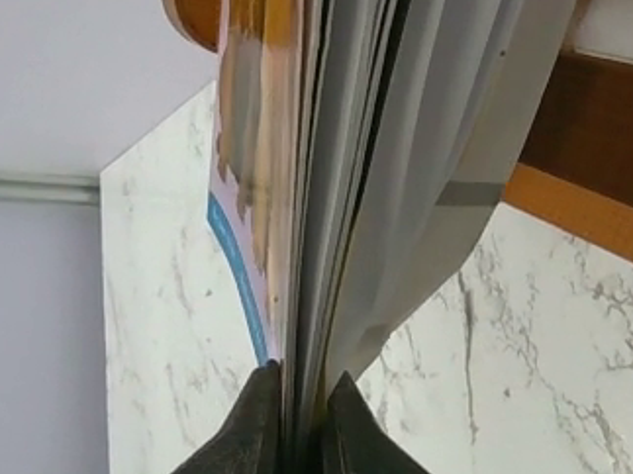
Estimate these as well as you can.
Checking: how far is the surface at [177, 416] from my camera right now? Reply in plain English. Answer: It's about 67.3 centimetres away.
Checking: how far is the surface at [46, 302] from my camera right now? Reply in plain English. Answer: It's about 88.4 centimetres away.
Checking: how far is the surface at [285, 328] from my camera right now? Reply in plain English. Answer: It's about 11.6 centimetres away.
Checking: how far is the surface at [367, 312] from my camera right now? Reply in plain English. Answer: It's about 11.7 centimetres away.
Checking: how far is the surface at [394, 173] from my camera right now? Reply in plain English. Answer: It's about 11.0 centimetres away.
Checking: how far is the surface at [294, 420] from my camera right now? Reply in plain English. Answer: It's about 11.4 centimetres away.
Where along the depth axis is the surface at [575, 316], counting from the camera? Reply in plain English. Answer: Somewhere near 31.5 centimetres.
Can you estimate how far the surface at [394, 173] is from the surface at [46, 302]? Reply in plain English. Answer: ~84.4 centimetres
